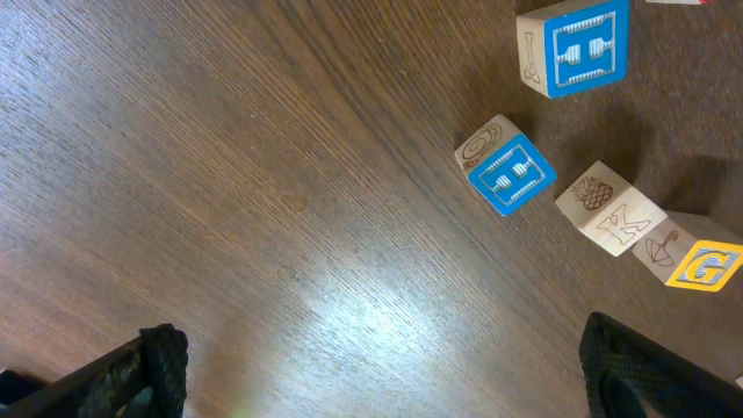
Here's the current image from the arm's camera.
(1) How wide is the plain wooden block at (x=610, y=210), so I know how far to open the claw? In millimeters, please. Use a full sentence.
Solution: To fit around the plain wooden block at (x=610, y=210), the fingers should spread 40 mm.
